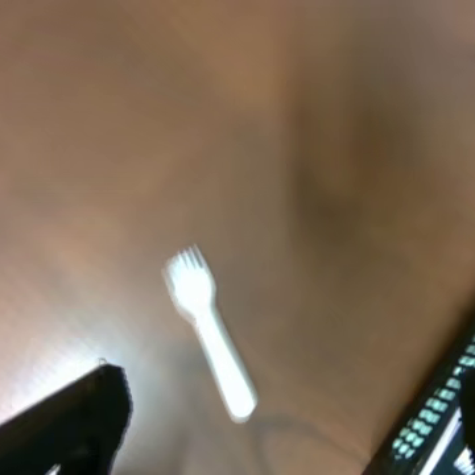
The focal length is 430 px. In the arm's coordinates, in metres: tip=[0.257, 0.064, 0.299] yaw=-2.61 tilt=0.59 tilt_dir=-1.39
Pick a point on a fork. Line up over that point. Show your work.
Fork: pixel (190, 283)
Going straight down, the gripper lands at: (212, 304)
Offset right in the image: about -0.020 m
Offset up in the image: about 0.020 m
Image right, in the arm's axes = (cos(yaw), sin(yaw)) = (cos(-2.61), sin(-2.61)) = (-0.862, -0.507)
Image up, in the arm's axes = (-sin(yaw), cos(yaw)) = (0.507, -0.862)
Move = offset right * image right + offset up * image up = -0.020 * (-0.862, -0.507) + 0.020 * (0.507, -0.862) = (0.027, -0.007) m
Goal = tip + move = (0.257, 0.064) + (0.027, -0.007) = (0.284, 0.057) m
Distance to move = sqrt(0.027^2 + (-0.007)^2) = 0.028 m
Lined up before moving (within 0.02 m)? 0.028 >= 0.02, so no
